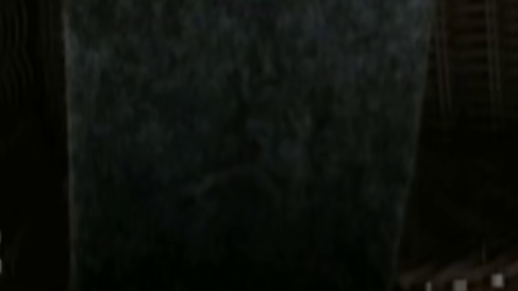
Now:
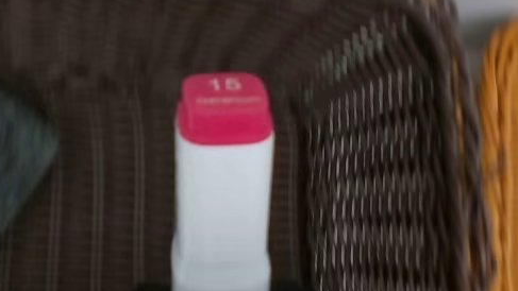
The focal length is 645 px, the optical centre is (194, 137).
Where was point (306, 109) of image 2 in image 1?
out of view
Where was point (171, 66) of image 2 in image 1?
out of view
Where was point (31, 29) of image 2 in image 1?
out of view
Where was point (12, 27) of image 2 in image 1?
out of view
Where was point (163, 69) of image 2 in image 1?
out of view
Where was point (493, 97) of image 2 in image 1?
out of view
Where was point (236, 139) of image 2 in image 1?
out of view
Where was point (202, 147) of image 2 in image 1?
out of view
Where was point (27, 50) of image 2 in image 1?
out of view
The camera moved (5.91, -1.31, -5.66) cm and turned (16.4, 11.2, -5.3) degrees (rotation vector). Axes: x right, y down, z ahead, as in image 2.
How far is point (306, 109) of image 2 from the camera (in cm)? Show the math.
Match in image 1: out of view, so can't triangulate
Estimated depth ≈ 35.8 cm
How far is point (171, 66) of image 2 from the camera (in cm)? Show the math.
Match in image 1: out of view, so can't triangulate
Estimated depth ≈ 32.7 cm
